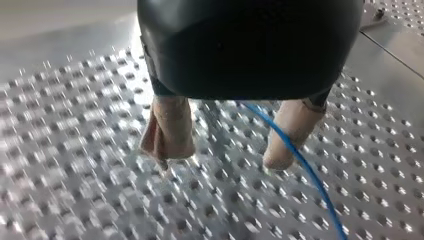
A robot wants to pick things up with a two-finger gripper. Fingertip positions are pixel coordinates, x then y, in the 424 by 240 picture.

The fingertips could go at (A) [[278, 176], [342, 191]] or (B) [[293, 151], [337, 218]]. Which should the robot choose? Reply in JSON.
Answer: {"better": "B", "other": "slips"}

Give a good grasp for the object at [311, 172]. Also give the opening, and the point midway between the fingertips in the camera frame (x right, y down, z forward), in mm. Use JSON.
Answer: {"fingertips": [[281, 152], [348, 214]], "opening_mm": 60, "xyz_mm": [69, 37, 214]}

